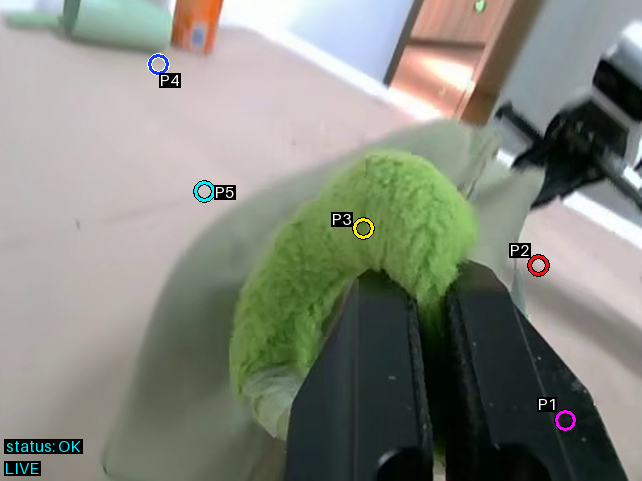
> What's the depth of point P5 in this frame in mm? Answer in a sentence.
The picture puts point P5 at a depth of 438 mm.
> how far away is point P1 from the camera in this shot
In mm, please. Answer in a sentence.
Point P1 appears at a camera distance of 58 mm.
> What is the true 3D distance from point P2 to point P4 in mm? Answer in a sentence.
The distance of point P2 from point P4 is about 465 mm.
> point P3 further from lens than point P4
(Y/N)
N
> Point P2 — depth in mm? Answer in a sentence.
Measured from the camera, point P2 is 532 mm away.
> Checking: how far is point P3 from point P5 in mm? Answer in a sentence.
The segment joining point P3 and point P5 has a length of 363 mm.
